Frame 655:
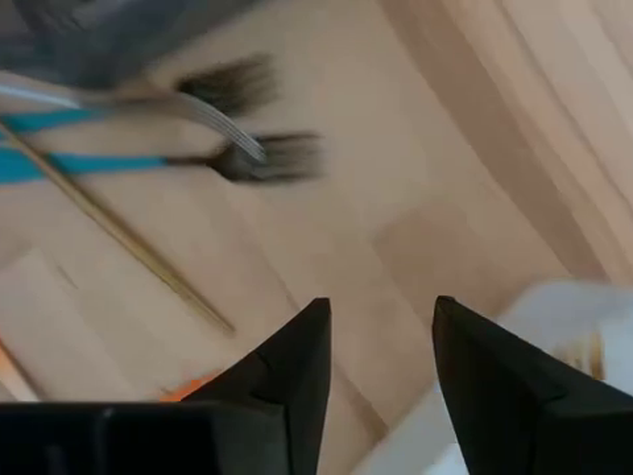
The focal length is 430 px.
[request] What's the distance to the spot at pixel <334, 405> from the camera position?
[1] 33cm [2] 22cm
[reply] [2]
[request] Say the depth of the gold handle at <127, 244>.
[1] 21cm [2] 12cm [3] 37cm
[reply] [1]
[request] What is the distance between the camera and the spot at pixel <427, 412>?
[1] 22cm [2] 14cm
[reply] [1]
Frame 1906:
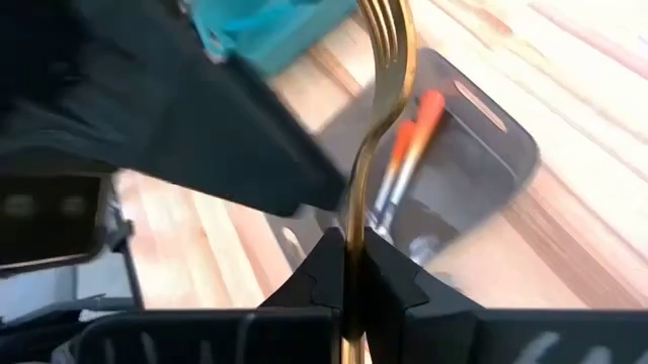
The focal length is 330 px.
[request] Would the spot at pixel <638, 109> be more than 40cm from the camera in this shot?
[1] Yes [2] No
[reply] [2]
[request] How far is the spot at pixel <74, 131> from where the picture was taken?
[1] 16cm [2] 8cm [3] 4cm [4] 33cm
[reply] [2]
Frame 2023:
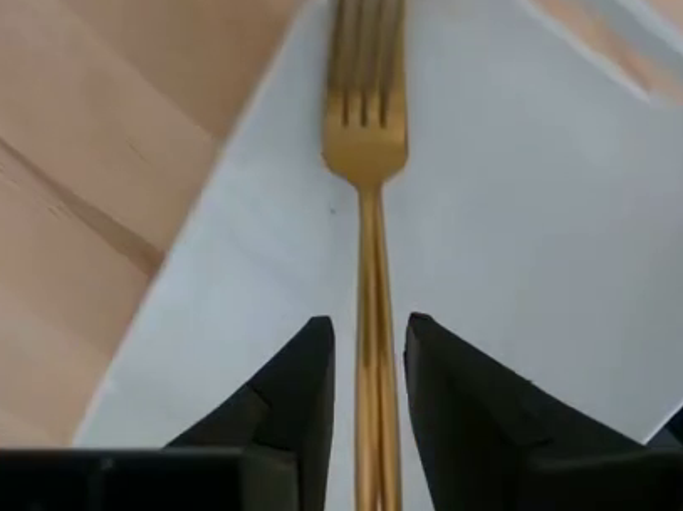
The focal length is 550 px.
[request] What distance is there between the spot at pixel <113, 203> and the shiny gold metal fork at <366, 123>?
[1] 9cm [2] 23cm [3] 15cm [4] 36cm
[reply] [1]
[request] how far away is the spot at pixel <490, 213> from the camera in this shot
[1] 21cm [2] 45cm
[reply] [1]
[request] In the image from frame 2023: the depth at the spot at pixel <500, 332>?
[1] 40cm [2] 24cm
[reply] [2]
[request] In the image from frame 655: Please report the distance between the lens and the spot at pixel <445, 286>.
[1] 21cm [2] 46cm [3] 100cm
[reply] [1]
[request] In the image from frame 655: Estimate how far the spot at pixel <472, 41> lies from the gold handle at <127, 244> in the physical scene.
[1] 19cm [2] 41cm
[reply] [1]
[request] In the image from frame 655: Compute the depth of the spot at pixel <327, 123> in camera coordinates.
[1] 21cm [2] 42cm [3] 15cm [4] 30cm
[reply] [1]
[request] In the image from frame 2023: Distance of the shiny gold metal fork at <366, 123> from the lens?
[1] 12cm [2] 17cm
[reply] [2]
